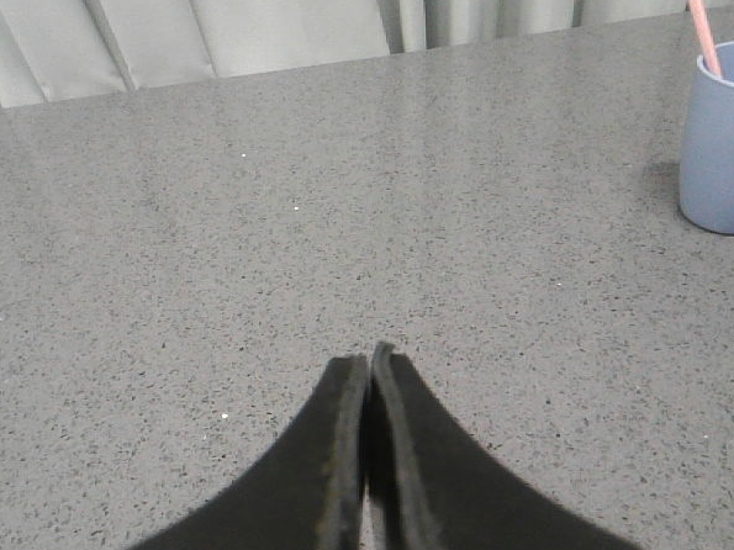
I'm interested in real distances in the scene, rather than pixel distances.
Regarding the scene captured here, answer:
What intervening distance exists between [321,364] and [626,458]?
0.16 metres

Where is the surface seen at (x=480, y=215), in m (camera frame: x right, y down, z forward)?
(0.082, -0.043, 0.437)

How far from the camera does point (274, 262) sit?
1.370ft

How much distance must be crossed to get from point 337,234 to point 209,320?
0.11 meters

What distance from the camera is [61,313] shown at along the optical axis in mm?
396

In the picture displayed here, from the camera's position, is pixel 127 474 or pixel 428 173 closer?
pixel 127 474

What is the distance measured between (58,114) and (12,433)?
0.41m

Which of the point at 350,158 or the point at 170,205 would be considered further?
the point at 350,158

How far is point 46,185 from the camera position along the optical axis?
1.712 feet

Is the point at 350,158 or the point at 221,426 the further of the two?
the point at 350,158

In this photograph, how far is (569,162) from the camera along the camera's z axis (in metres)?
0.48

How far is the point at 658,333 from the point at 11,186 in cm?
51.6

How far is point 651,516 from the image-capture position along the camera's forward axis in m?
0.27

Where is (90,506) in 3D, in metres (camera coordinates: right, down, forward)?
(-0.130, 0.109, 0.292)

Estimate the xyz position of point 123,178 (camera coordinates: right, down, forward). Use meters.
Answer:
(-0.209, -0.083, 0.520)

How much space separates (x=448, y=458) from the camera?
7.8 cm

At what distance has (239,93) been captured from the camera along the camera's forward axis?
632 mm

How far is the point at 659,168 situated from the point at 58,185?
49.1cm

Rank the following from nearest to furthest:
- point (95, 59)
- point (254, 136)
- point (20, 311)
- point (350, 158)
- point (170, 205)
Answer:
point (20, 311) → point (170, 205) → point (350, 158) → point (254, 136) → point (95, 59)

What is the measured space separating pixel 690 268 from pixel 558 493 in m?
0.18

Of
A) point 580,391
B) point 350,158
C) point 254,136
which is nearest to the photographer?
point 580,391

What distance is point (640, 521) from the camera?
0.26 m

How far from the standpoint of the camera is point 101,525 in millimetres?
284
